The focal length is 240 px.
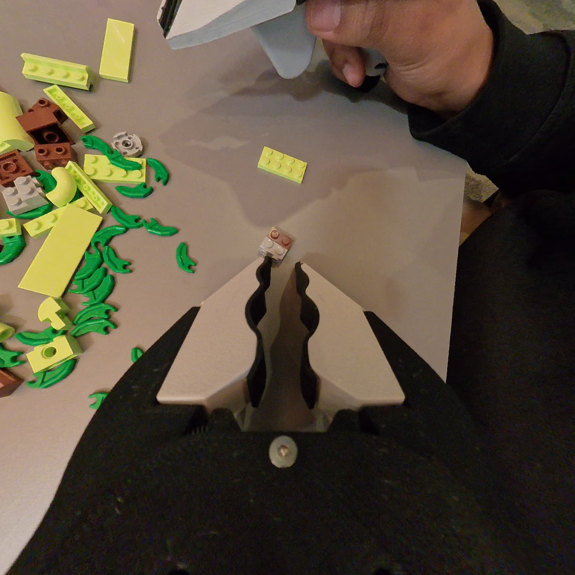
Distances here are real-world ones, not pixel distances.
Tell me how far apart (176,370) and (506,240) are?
0.760ft

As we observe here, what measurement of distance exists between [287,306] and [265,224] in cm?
5.6

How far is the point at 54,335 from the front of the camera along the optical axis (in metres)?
0.118

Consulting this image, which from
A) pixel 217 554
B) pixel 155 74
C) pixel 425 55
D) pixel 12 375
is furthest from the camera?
pixel 155 74

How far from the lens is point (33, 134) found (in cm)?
12.8

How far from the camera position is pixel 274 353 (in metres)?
0.142

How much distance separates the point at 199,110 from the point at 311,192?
9.5 centimetres

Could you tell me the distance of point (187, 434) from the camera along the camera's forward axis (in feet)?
0.188

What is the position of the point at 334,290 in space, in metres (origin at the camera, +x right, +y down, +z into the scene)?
(0.021, 0.002, 0.107)

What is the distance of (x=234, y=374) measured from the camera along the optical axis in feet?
0.229

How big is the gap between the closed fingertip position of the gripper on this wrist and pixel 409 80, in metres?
0.152

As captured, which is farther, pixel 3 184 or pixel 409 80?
pixel 409 80

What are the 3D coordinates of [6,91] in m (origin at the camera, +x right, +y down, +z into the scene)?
(-0.165, -0.115, 0.141)

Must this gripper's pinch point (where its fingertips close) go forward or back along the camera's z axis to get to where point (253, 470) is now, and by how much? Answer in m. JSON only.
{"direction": "back", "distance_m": 0.105}

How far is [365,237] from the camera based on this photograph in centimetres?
17.4

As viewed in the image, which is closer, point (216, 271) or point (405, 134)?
point (216, 271)

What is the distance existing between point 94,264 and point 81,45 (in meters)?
0.153

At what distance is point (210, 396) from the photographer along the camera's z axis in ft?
0.211

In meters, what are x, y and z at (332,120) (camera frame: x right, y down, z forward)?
(0.036, -0.132, 0.191)

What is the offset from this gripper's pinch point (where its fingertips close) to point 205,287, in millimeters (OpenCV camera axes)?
(-48, 14, -11)

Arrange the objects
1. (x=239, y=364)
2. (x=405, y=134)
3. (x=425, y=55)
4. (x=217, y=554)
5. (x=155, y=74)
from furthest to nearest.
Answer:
(x=405, y=134) > (x=155, y=74) > (x=425, y=55) > (x=239, y=364) > (x=217, y=554)

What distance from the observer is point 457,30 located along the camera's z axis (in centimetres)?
13.9

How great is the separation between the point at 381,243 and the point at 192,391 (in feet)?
0.514

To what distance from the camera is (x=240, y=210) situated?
15.7 cm

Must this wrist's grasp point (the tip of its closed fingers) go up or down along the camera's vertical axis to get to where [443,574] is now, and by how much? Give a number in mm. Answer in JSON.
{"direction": "down", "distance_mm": 58}

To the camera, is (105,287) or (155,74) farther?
(155,74)

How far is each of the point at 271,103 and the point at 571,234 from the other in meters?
0.223
